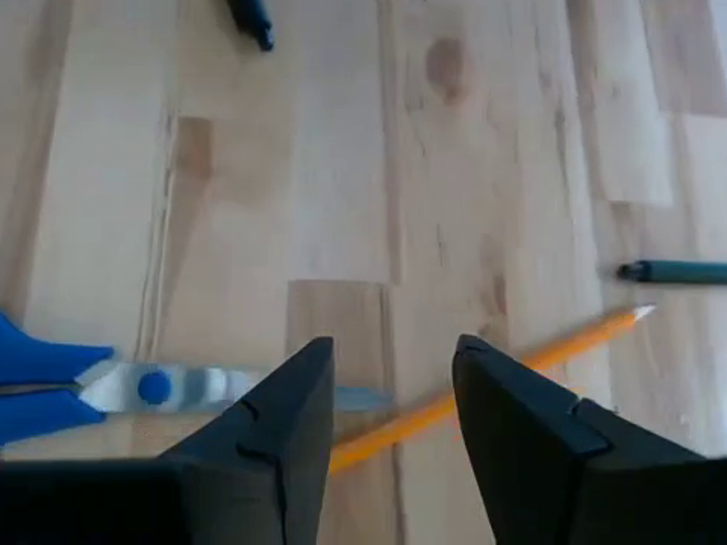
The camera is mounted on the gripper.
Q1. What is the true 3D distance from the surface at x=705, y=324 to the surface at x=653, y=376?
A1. 3.7 centimeters

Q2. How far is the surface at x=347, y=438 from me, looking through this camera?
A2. 17.6 centimeters

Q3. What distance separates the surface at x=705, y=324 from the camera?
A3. 21.8 centimeters

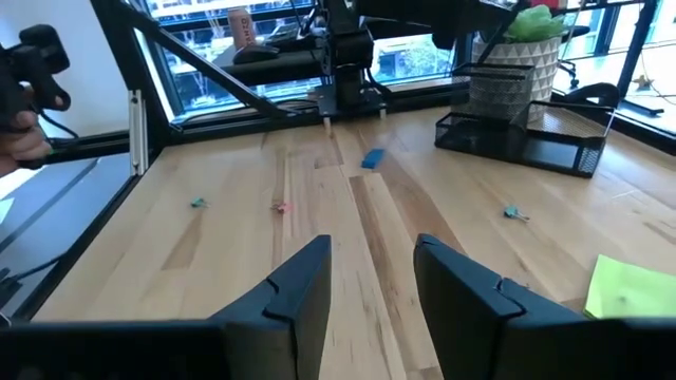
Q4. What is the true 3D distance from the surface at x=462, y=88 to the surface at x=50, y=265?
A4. 56.9 centimeters

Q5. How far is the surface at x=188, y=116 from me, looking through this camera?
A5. 69.0 centimeters

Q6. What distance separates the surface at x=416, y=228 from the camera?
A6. 36.3 centimeters

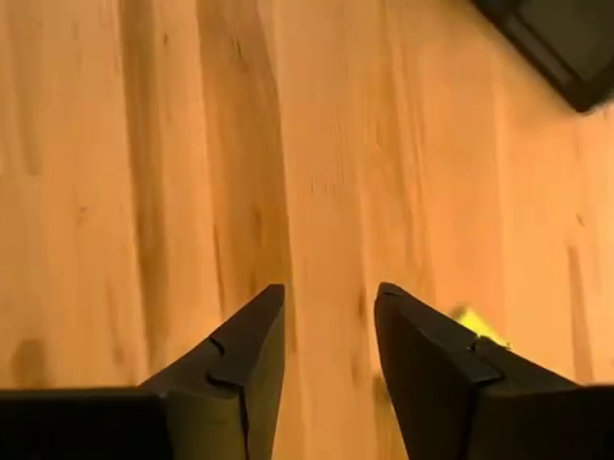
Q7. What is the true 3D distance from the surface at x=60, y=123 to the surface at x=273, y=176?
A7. 12.2 centimeters

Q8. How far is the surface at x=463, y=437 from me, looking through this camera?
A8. 6.4 centimeters

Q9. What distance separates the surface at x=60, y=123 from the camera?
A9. 22.9 centimeters

